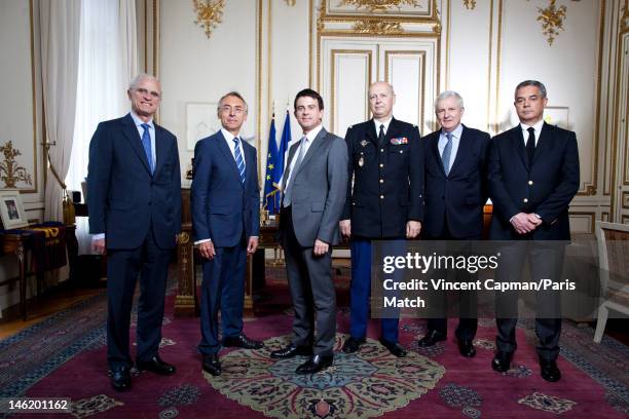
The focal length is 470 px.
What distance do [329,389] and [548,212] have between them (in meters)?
1.37

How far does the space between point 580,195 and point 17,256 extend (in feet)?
20.0

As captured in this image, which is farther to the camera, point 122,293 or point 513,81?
point 513,81

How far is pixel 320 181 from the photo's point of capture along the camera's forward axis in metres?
2.35

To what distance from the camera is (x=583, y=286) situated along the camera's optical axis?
11.2 feet

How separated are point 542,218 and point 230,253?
62.8 inches

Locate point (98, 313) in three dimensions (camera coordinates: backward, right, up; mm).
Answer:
(-3525, -1616, -779)

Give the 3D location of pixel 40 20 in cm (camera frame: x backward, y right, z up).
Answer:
(-393, -228, 158)

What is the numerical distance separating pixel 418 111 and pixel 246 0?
2.53 metres

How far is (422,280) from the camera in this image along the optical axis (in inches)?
158

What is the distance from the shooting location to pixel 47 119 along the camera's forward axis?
3.96 metres

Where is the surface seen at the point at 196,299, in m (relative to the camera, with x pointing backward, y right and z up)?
(-3.58, -0.89, -0.68)

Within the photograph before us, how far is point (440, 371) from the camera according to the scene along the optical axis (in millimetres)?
2459

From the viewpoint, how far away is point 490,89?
233 inches

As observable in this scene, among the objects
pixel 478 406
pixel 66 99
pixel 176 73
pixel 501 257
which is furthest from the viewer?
pixel 176 73

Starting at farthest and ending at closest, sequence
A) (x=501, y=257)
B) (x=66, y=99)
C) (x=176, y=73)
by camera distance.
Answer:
(x=176, y=73) > (x=66, y=99) > (x=501, y=257)

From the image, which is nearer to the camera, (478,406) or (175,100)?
(478,406)

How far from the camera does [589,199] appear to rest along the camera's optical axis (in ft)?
19.5

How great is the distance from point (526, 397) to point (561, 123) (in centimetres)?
477

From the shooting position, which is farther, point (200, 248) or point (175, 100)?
point (175, 100)

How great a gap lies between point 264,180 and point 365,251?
11.0 ft

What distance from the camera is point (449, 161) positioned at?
2.68 meters

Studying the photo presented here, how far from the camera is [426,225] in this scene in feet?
8.98
